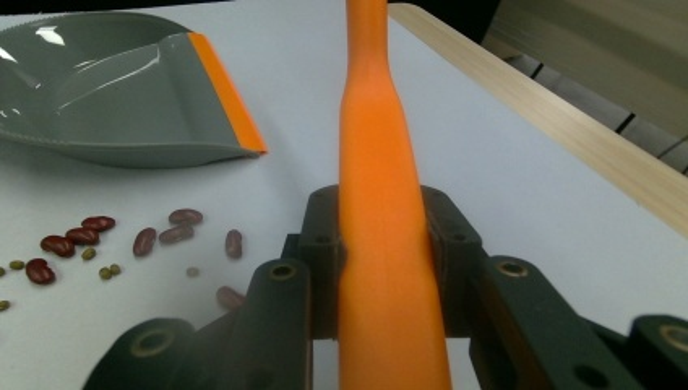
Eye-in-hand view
> whats closer to the camera pixel <122, 212> or pixel <661, 169>
pixel <122, 212>
> Is pixel <505, 65> less than 60 cm from the camera?
yes
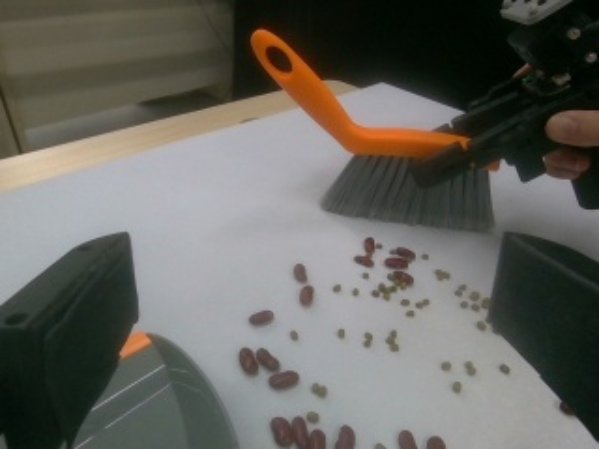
> whats closer to the camera pixel <259, 161> or pixel <463, 363>
pixel <463, 363>
> Is pixel <506, 197> less than 90 cm from the camera?
yes
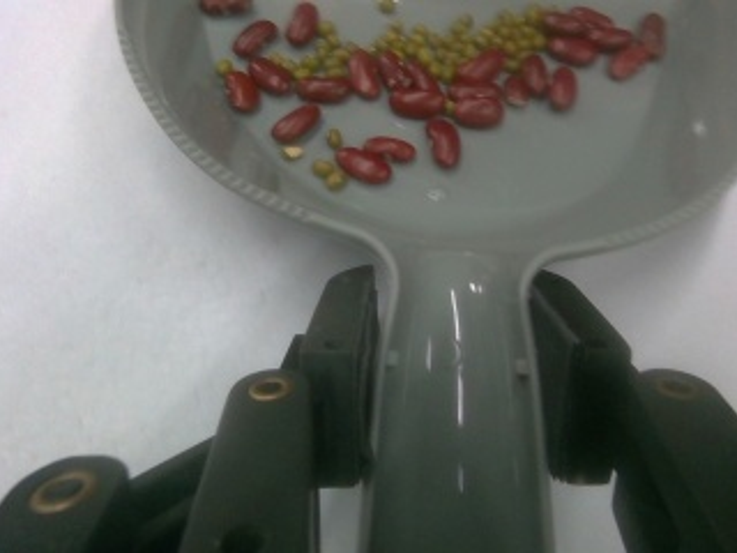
> whats closer to the camera pixel <242, 316> or pixel <422, 438>
pixel <422, 438>
> Is pixel <579, 153> less than 5.8 cm from the camera?
no
